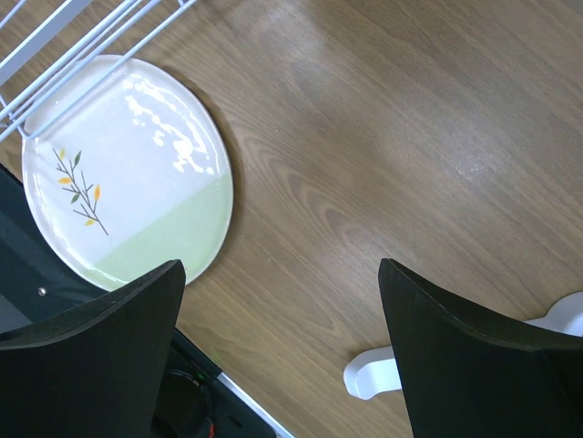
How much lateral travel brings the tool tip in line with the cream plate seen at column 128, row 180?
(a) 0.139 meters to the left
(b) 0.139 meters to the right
a
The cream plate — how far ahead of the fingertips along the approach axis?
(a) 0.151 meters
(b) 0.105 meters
a
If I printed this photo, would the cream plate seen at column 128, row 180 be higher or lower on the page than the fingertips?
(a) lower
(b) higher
b
